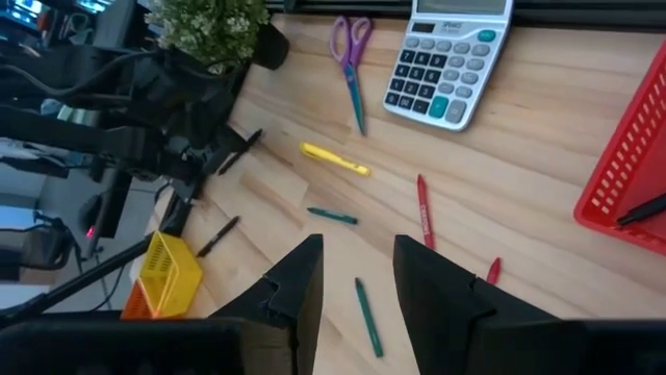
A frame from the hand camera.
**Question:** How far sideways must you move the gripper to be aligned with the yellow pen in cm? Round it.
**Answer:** left 4

